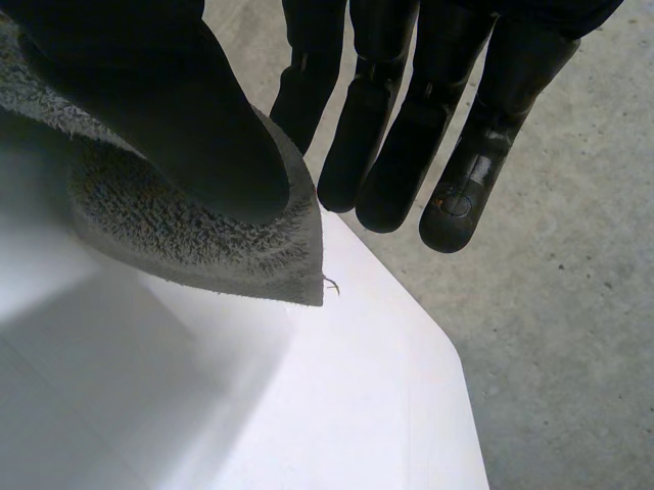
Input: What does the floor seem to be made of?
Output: Concrete
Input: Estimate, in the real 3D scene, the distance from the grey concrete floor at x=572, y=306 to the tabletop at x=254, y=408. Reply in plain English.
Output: roughly 59.6 centimetres
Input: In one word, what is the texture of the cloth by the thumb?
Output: Fuzzy
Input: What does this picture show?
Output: A black robotic hand with a grey cloth against its thumb, above a smooth white surface and a grey floor.
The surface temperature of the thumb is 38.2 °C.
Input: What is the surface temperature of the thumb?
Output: 38.2 °C
